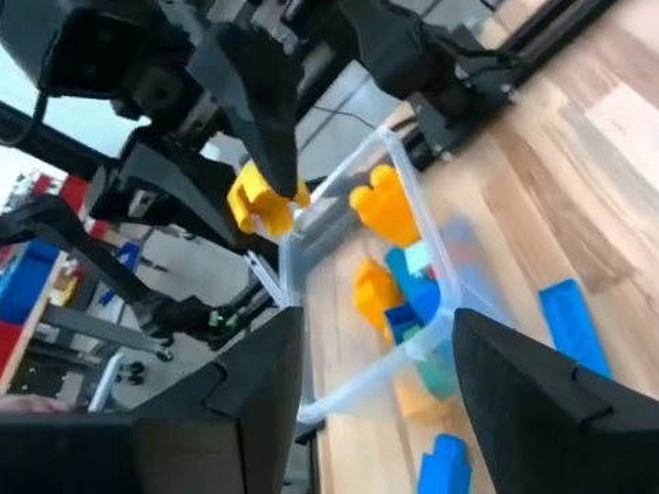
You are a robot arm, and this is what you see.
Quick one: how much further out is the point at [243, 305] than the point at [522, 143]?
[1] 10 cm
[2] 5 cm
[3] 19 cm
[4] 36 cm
[4] 36 cm
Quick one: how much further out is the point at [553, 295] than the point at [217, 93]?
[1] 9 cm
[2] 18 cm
[2] 18 cm
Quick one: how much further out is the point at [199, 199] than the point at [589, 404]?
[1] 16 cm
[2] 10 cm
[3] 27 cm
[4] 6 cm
[1] 16 cm
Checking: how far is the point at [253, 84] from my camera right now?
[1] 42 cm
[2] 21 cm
[2] 21 cm
